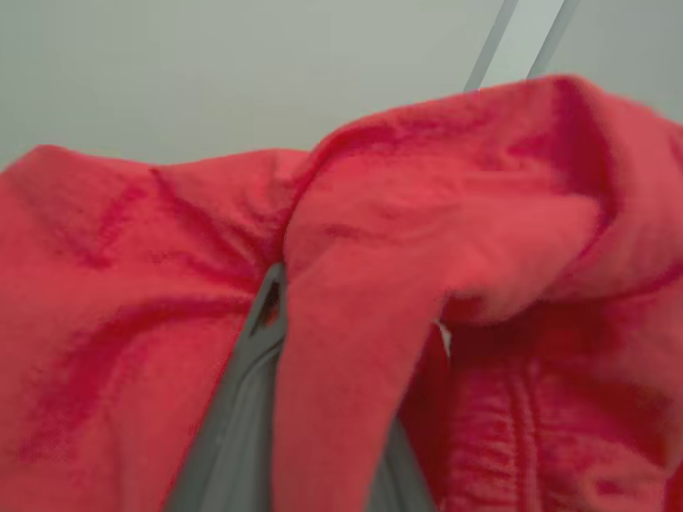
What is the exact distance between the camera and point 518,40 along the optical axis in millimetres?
979

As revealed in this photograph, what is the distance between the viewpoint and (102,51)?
471 mm

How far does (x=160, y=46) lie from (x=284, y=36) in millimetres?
202

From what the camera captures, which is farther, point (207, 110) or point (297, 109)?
point (297, 109)

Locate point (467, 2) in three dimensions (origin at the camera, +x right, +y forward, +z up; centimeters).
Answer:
(27.0, 88.7, 54.8)

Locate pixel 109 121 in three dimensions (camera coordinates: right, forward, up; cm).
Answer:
(-31.7, 52.4, 18.4)

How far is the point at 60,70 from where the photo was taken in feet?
1.480

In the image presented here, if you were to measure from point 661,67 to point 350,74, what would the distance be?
581 mm

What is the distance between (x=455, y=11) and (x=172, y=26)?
628 mm

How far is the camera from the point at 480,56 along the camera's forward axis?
1033 mm

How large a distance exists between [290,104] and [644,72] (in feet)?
2.237

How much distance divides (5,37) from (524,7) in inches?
39.94

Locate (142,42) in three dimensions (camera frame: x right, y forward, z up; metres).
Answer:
(-0.257, 0.496, 0.276)

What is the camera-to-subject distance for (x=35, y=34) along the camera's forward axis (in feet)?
1.359

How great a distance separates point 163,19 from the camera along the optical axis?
498mm

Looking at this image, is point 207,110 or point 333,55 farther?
point 333,55

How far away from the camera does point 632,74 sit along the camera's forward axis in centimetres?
82.2

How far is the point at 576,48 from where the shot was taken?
88.7 cm

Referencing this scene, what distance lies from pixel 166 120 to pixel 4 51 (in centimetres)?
20.9

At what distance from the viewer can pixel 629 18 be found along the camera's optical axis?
2.624 feet
